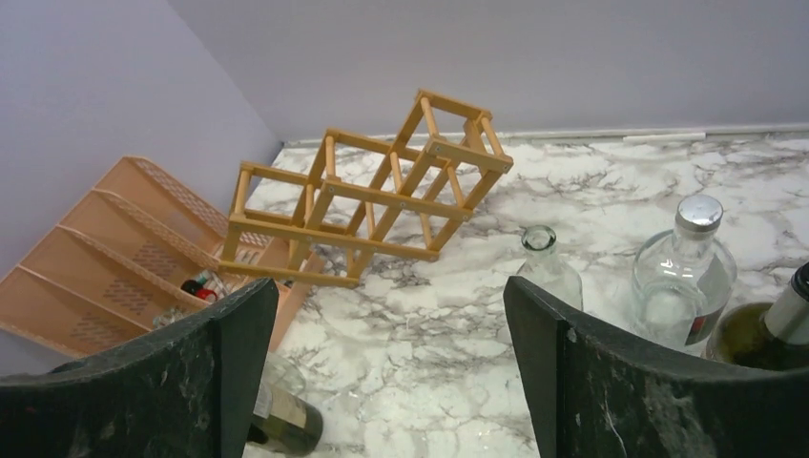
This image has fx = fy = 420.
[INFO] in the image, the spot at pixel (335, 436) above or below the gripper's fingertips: below
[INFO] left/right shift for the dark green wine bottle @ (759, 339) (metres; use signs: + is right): +0.265
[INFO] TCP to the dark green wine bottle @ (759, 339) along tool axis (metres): 0.051
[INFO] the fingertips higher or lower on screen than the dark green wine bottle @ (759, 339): higher
